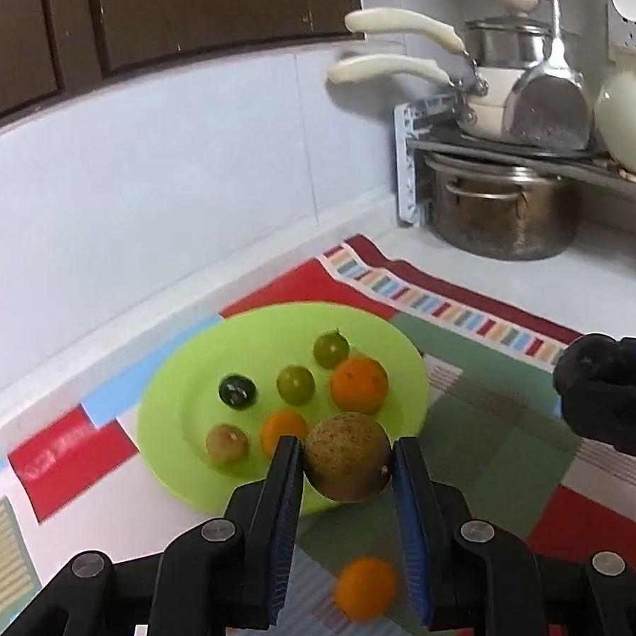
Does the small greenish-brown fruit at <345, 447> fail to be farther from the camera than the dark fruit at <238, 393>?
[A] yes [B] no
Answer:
[A]
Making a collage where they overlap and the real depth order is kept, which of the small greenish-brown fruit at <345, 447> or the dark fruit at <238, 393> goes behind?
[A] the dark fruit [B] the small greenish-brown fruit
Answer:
[A]
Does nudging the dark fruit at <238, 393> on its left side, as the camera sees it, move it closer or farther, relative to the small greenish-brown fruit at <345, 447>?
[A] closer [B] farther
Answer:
[A]
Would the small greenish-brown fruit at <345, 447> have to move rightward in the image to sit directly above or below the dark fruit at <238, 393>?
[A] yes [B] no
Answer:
[B]
